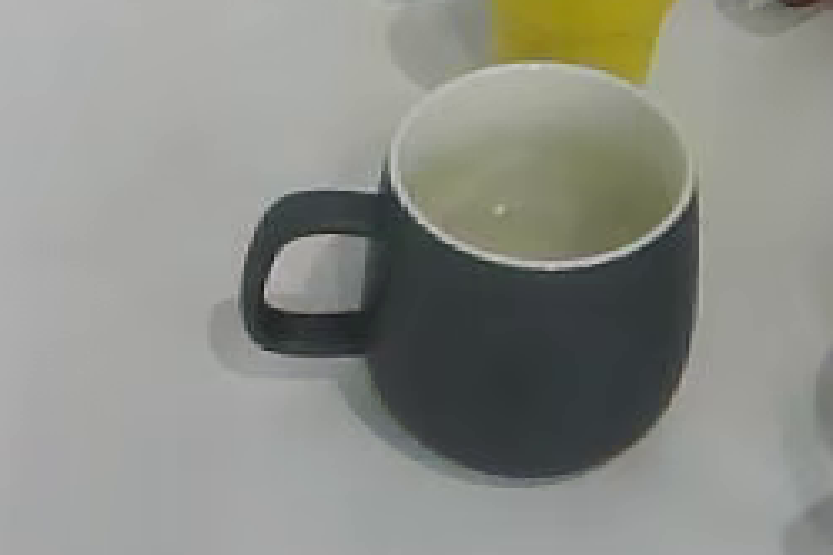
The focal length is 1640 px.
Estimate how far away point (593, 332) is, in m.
0.398
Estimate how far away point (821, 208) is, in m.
0.511
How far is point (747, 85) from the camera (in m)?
0.555
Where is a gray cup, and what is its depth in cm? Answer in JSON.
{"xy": [540, 269], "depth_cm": 38.5}
